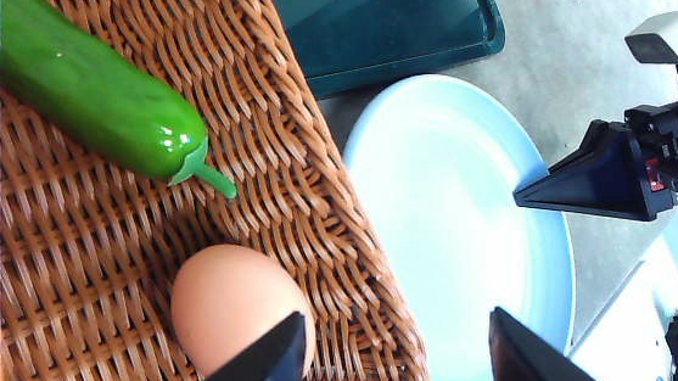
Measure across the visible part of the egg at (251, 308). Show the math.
Physical size: about 4.7 cm
Opposite edges: (172, 311), (308, 306)
Size in the image = sqrt((308 - 172)^2 + (311 - 306)^2) = 136 px
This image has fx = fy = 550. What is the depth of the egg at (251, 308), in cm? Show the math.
Depth = focal length * physical size / size in the image = 550 * 4.7 / 136 = 19.0 cm
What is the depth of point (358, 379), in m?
0.222
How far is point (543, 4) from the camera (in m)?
0.515
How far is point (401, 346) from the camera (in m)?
0.219
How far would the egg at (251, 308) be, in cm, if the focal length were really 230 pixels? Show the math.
Depth = focal length * physical size / size in the image = 230 * 4.7 / 136 = 7.9 cm
